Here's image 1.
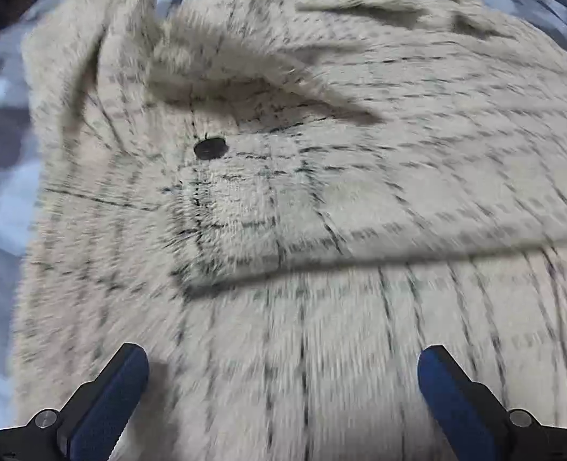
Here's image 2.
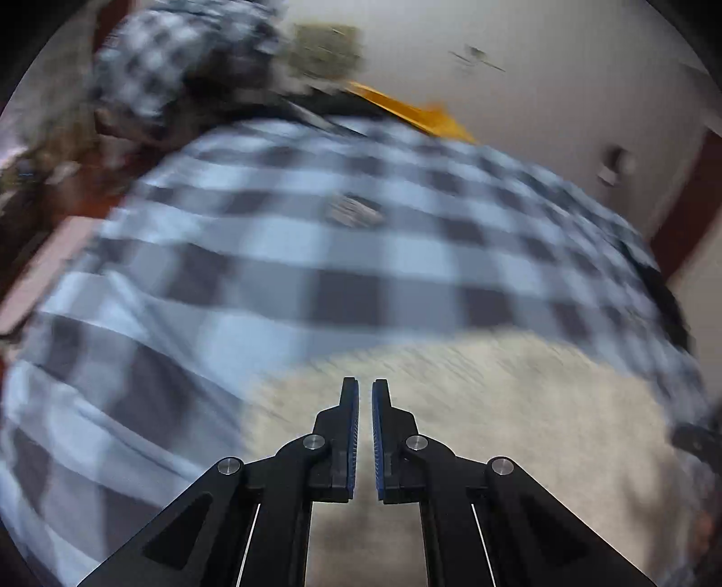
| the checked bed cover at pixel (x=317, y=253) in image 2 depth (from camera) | 303 millimetres. |
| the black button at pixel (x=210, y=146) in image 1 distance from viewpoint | 164 millimetres. |
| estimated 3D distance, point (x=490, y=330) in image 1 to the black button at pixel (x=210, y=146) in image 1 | 157 millimetres. |
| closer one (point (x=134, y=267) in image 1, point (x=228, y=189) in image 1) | Point (x=134, y=267) in image 1. |
